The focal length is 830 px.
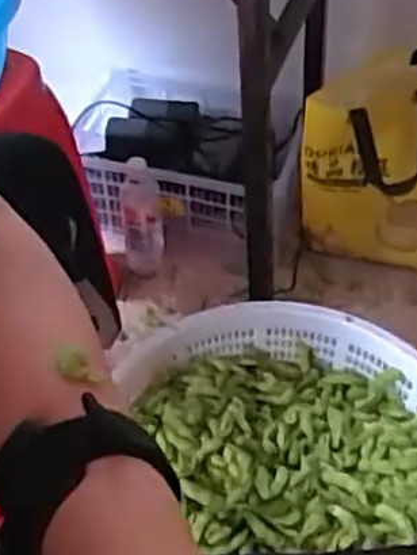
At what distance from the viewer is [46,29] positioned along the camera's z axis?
4.972 ft

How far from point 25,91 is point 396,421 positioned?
63.8 cm

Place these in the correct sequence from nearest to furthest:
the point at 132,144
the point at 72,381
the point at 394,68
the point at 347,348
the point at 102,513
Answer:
the point at 102,513, the point at 72,381, the point at 347,348, the point at 394,68, the point at 132,144

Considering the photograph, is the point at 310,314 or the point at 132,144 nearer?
the point at 310,314

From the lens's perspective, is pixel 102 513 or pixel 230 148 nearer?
pixel 102 513

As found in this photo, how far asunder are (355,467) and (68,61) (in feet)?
3.133

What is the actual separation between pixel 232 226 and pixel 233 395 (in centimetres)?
42.8

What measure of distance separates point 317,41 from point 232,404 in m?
0.539

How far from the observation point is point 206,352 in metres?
1.068

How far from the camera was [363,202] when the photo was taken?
133.5 cm

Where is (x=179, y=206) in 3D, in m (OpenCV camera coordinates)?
(-0.049, -0.119, 1.373)

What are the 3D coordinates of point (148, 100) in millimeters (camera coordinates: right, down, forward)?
(-110, -324, 1485)

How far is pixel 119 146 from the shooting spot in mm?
1434

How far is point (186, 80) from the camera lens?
1.490 metres

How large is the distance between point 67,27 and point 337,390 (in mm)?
876

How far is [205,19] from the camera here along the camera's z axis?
1403 mm

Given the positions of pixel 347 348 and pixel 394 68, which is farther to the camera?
pixel 394 68

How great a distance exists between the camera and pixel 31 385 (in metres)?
0.305

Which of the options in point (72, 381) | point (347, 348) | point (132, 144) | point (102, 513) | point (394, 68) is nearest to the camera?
point (102, 513)

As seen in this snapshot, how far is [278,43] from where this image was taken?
1.014 m

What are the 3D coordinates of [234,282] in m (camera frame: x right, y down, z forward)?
(0.044, 0.006, 1.432)

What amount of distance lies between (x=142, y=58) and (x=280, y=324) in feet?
2.206

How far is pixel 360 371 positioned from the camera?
1.035 metres
